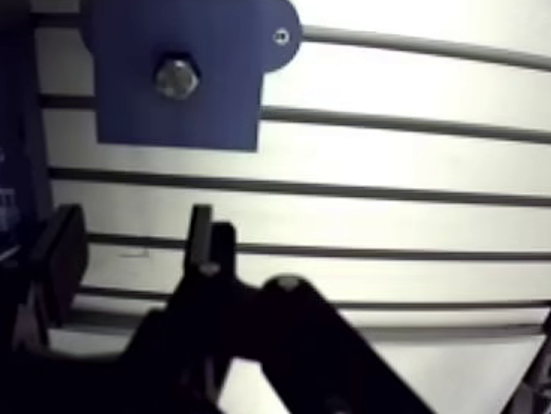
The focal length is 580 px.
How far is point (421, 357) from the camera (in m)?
0.43
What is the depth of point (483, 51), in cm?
31.3
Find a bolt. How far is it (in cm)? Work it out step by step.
Location: (176, 78)
Edge pixels: (154, 79), (199, 79)
Span in the image = 199 − 154 = 45 px
True span ≈ 1.9 cm
Distance = focal length × true span / span in the image = 580 × 1.9 / 45 = 24.5 cm
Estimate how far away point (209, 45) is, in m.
0.23
